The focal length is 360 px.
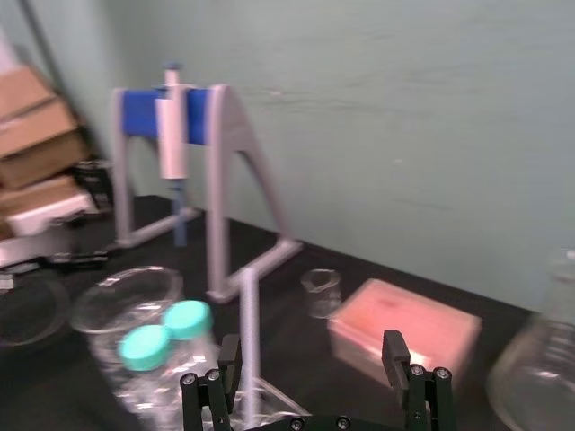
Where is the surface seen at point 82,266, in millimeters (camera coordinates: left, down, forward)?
(258, 56, 433)

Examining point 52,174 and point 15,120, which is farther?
point 52,174

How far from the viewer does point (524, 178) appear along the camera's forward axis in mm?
576

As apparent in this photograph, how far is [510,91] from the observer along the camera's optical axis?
1.761 feet

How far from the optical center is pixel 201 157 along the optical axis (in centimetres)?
117.0

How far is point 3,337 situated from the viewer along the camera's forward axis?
482 mm

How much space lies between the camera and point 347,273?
0.508 m

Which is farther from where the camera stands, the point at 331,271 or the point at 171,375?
the point at 331,271

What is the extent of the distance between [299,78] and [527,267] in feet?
1.933

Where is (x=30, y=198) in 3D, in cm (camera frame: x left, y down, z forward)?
(113.0, -9.7, 152.2)

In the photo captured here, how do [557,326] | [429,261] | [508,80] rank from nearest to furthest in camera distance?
[557,326], [508,80], [429,261]

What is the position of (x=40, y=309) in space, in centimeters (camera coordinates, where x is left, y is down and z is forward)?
(37.5, 13.2, 52.5)

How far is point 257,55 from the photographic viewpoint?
0.827 metres

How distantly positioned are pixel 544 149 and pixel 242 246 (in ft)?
1.659

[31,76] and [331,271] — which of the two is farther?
[31,76]

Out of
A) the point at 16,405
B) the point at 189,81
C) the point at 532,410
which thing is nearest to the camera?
the point at 532,410

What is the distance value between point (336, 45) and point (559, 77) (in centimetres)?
37.6

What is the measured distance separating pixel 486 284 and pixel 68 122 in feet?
5.702

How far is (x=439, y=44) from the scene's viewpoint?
572 mm

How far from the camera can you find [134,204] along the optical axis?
858 mm

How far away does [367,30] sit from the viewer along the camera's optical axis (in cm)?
63.7

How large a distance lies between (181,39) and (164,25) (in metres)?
0.078

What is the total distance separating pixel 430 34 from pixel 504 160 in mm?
240
